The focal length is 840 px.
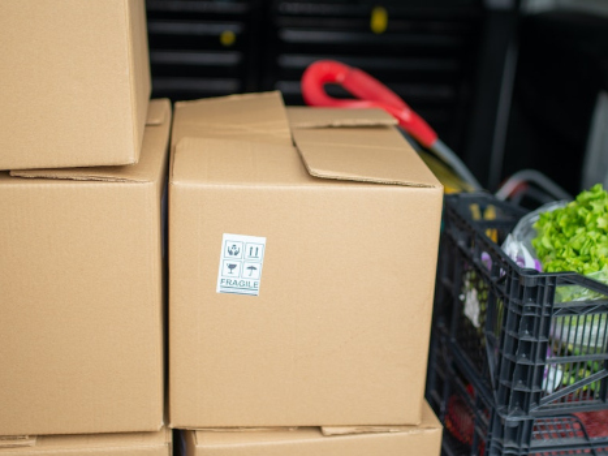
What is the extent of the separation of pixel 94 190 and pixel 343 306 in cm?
42

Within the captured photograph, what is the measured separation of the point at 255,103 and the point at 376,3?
53.3 inches

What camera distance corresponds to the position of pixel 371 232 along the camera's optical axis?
51.6 inches

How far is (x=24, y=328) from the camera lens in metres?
1.30

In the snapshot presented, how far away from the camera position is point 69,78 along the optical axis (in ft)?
3.95

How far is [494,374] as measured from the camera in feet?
4.55

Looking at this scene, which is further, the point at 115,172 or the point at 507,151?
the point at 507,151

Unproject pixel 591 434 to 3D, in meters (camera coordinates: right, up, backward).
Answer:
(0.51, -0.36, -1.46)

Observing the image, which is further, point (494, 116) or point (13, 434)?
point (494, 116)

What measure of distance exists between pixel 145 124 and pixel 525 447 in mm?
857

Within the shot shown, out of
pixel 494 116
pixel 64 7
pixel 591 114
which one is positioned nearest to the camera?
pixel 64 7

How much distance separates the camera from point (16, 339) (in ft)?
4.30

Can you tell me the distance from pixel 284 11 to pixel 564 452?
1.95 metres

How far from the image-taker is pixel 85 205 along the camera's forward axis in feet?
4.11

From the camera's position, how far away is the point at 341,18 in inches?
117

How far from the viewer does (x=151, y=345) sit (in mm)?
1330

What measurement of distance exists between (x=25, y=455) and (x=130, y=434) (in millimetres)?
164

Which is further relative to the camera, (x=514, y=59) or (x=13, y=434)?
(x=514, y=59)

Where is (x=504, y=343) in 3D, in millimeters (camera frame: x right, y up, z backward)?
(324, -186, -1342)

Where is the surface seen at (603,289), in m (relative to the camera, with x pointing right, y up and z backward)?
(0.47, -0.10, -1.30)

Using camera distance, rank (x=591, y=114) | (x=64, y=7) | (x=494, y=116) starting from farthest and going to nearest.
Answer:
(x=494, y=116) → (x=591, y=114) → (x=64, y=7)

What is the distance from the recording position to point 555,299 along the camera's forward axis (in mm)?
1382

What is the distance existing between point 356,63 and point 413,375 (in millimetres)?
1837
